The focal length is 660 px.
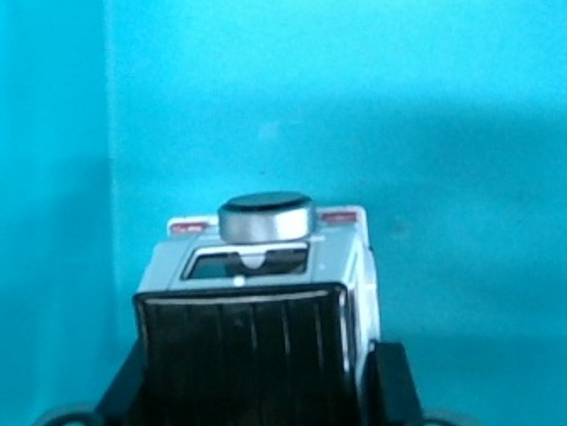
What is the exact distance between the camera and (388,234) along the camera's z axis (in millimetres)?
240

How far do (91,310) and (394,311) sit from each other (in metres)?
0.11

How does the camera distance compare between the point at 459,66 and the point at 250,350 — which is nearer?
the point at 250,350

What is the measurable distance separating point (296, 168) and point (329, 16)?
5.5cm

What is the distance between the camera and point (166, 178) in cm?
24.3

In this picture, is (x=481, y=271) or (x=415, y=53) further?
(x=481, y=271)

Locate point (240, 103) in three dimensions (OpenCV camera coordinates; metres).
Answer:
(-0.015, -0.039, 0.232)

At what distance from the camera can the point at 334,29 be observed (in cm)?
22.0

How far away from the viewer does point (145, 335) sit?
0.13 m

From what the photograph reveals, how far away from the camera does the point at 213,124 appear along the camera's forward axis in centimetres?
23.5

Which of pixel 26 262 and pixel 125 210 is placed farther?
pixel 125 210

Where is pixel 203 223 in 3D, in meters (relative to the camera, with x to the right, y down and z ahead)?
(-0.019, 0.002, 0.161)

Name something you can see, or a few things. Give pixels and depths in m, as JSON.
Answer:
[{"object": "black ribbed roof", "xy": [248, 384], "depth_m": 0.133}, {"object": "round dark spare wheel", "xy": [265, 217], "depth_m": 0.143}]

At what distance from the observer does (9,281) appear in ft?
0.63

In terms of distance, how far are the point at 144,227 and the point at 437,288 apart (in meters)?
0.11

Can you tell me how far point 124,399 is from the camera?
0.14 m

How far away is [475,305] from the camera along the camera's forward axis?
244 millimetres

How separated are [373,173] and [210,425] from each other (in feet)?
0.40
